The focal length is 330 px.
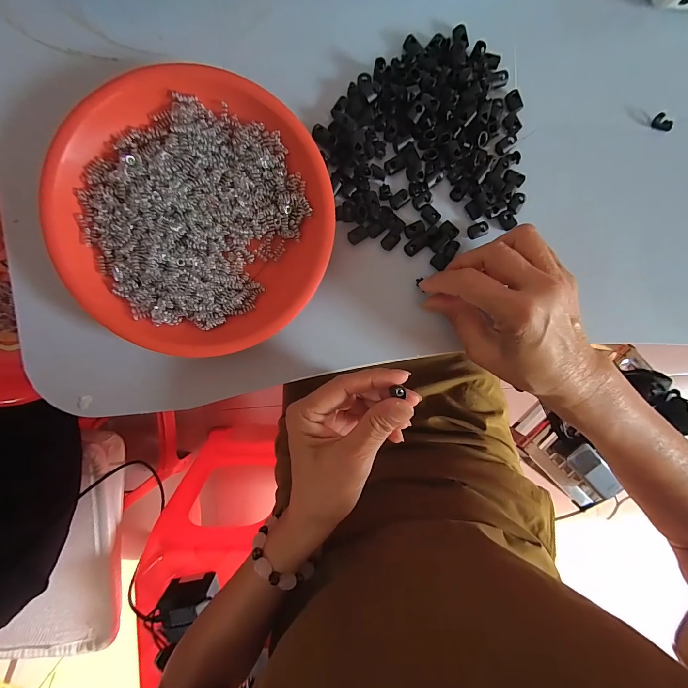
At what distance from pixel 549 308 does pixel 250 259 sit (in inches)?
8.36

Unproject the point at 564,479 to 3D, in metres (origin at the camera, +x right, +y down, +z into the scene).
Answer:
(0.465, 0.286, 0.687)

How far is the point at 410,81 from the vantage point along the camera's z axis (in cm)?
24.7

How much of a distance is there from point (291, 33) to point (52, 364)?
1.027 ft

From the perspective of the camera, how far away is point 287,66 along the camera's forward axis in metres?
0.250

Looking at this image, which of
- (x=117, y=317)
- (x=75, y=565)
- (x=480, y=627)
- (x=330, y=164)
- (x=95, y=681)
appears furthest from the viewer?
(x=95, y=681)

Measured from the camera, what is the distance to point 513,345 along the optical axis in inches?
8.65

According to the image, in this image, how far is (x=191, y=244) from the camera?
0.243m

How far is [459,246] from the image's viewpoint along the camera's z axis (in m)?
0.267

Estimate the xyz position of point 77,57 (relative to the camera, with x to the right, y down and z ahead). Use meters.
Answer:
(-0.195, -0.210, 0.238)

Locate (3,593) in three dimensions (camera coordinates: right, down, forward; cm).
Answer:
(-43.0, 31.5, 41.1)

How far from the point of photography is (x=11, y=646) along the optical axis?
20.70 inches

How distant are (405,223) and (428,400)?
0.772 feet

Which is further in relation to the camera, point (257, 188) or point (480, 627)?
point (257, 188)

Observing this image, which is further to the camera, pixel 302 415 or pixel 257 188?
pixel 257 188

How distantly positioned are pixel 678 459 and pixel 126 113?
0.471 metres

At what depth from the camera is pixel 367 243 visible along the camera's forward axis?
265mm

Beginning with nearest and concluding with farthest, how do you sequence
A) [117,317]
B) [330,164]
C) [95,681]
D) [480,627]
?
[480,627], [117,317], [330,164], [95,681]

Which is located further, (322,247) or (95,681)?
(95,681)

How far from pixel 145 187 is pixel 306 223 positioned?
11.4 centimetres

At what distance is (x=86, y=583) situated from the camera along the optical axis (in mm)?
535

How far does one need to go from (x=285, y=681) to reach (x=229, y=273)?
0.259m

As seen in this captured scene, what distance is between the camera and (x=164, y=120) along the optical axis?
23.3cm
